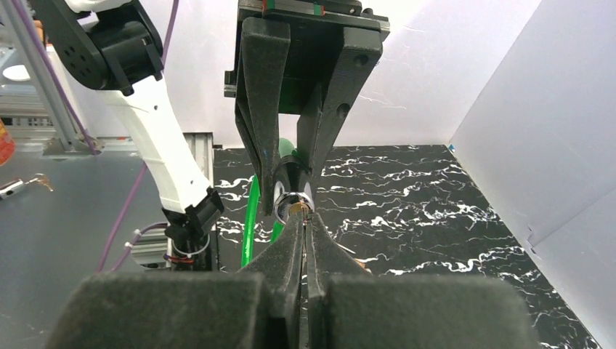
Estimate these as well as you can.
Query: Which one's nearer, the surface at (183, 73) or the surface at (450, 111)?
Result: the surface at (183, 73)
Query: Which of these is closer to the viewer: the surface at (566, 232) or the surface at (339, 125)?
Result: the surface at (339, 125)
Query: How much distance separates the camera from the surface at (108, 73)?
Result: 33.5 centimeters
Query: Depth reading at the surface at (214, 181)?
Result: 71.1 centimeters
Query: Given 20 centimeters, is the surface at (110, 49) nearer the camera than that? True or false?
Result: false
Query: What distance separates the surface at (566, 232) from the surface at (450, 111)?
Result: 42.1 centimeters
